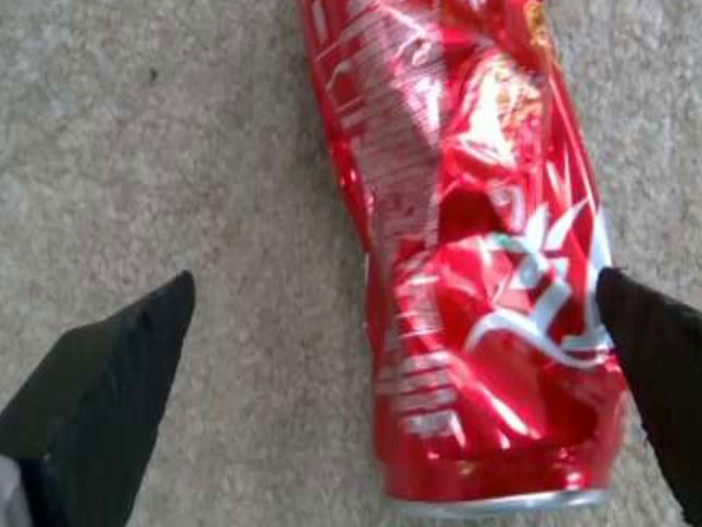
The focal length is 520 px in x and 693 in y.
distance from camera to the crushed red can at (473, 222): 12 cm
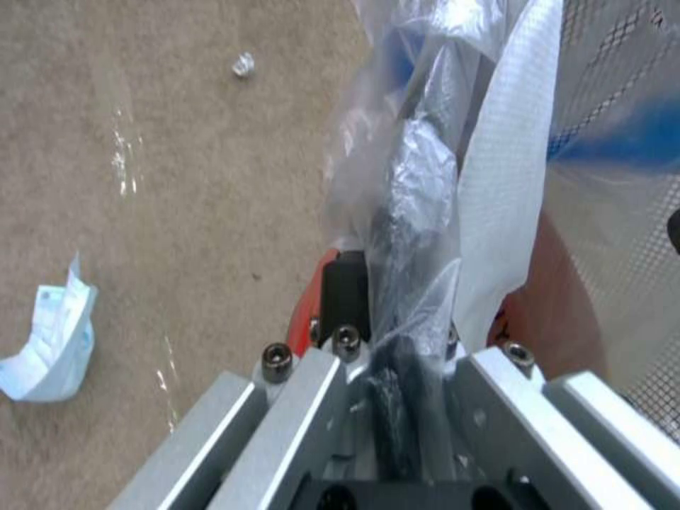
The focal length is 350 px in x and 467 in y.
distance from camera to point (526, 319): 23 cm
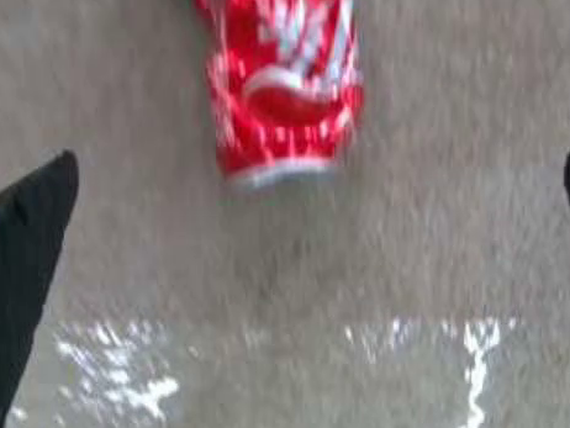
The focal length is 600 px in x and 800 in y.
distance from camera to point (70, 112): 28 cm
